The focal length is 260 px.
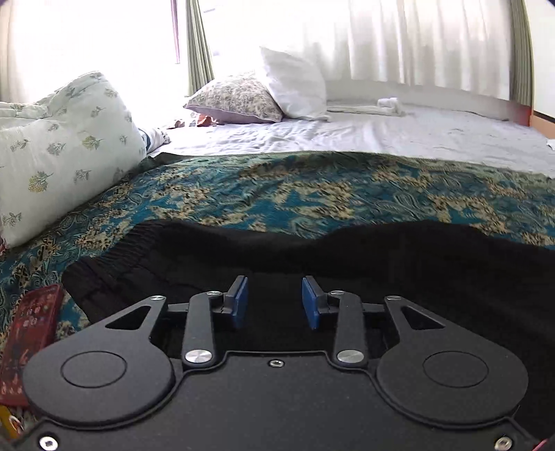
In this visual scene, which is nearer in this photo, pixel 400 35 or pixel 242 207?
pixel 242 207

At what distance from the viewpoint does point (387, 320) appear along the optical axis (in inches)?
3.22

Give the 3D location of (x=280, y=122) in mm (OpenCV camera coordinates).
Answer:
(17, -364, 941)

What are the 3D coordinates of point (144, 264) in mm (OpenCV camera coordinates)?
(-128, 45, 228)

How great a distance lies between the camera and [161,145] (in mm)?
905

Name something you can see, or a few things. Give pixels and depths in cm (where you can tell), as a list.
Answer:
- teal patterned bedspread (312,187): 39.5 cm
- phone (31,340)
- floral pillow (62,146): 38.8 cm
- black pants (347,264): 20.9 cm
- sheet (382,135): 68.6 cm

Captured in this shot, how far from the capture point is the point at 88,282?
17.9 cm

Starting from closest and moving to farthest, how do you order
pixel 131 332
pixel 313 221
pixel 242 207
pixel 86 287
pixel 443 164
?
pixel 131 332 < pixel 86 287 < pixel 313 221 < pixel 242 207 < pixel 443 164

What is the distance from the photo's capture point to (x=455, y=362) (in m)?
0.048

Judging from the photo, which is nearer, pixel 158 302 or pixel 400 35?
pixel 158 302

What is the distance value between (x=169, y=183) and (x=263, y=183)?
200 mm

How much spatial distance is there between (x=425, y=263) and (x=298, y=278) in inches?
4.20

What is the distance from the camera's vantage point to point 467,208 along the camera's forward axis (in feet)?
0.979

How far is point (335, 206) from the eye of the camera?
1.106 feet

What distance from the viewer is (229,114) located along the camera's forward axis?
1006 millimetres

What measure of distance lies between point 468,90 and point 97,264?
1.888 metres

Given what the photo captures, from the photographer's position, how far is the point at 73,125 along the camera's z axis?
43.5cm

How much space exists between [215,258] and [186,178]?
31.6cm
